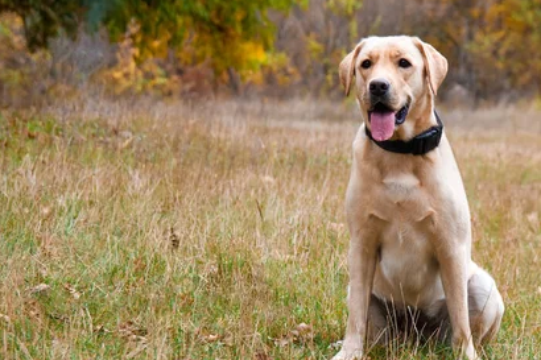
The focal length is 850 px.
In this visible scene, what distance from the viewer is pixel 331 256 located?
5.31m

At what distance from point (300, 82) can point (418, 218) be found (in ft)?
85.9

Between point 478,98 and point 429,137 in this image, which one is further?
point 478,98

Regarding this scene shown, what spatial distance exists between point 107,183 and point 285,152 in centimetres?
354

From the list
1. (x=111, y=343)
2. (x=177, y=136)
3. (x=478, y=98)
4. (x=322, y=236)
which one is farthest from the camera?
(x=478, y=98)

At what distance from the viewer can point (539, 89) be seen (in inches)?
1395

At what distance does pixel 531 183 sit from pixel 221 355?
724 cm

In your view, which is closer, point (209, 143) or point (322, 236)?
point (322, 236)

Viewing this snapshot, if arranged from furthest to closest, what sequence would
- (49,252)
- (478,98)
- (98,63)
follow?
(478,98) > (98,63) > (49,252)

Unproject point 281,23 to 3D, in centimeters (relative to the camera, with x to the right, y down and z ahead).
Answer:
(40, -567, 3039)

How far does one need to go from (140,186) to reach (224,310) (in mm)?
2041

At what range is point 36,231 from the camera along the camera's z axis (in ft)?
15.8

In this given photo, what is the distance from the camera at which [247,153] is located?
28.2 feet

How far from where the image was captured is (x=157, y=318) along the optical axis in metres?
3.94

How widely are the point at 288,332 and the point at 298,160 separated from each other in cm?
514

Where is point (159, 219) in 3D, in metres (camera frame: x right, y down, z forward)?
(-0.71, 0.25, 5.44)

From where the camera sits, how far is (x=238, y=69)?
15472mm

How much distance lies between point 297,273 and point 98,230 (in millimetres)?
1245

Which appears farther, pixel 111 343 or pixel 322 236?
pixel 322 236

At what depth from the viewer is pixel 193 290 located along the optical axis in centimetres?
437

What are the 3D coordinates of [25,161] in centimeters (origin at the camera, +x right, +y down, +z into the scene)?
(-182, -14, 631)

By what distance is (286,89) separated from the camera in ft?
97.7

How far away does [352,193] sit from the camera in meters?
3.79
